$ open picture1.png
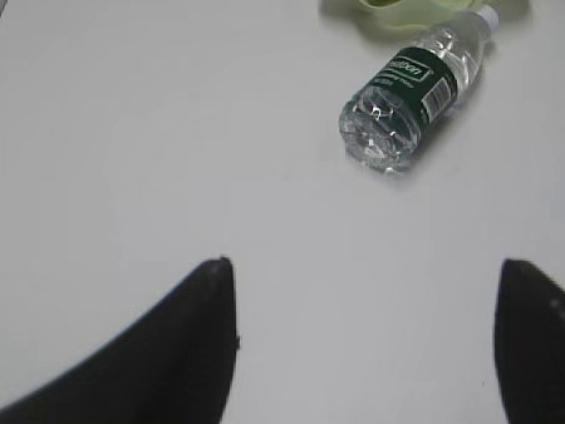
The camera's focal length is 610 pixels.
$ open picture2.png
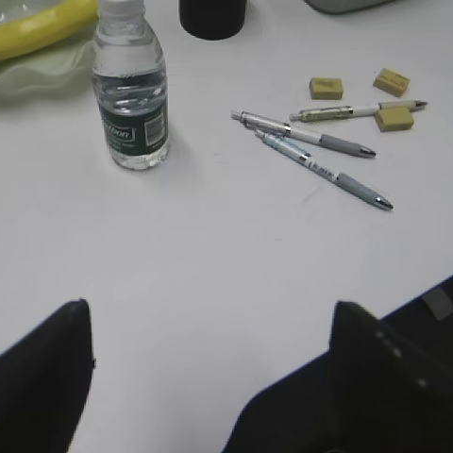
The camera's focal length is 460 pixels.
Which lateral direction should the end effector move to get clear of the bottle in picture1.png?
left
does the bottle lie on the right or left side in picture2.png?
left
